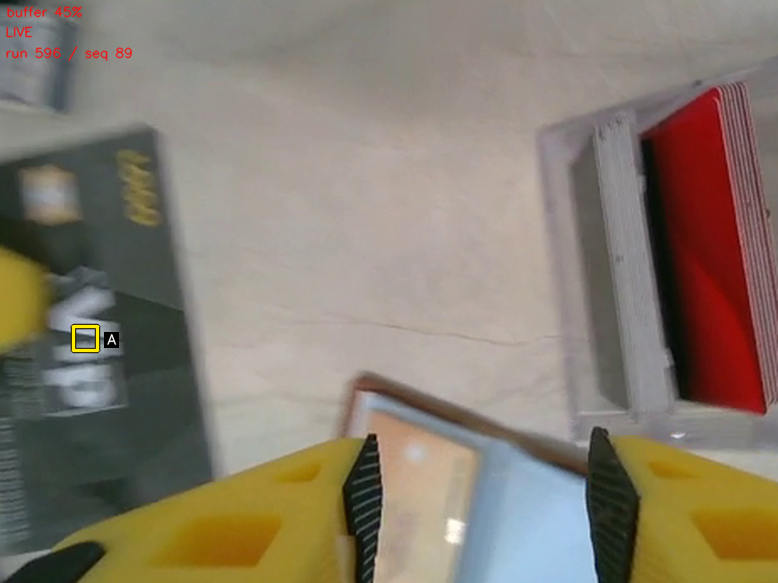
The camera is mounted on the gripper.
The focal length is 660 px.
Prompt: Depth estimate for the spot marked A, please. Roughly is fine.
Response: 14cm.

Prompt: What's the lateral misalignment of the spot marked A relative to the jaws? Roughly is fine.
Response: That's 8cm left.

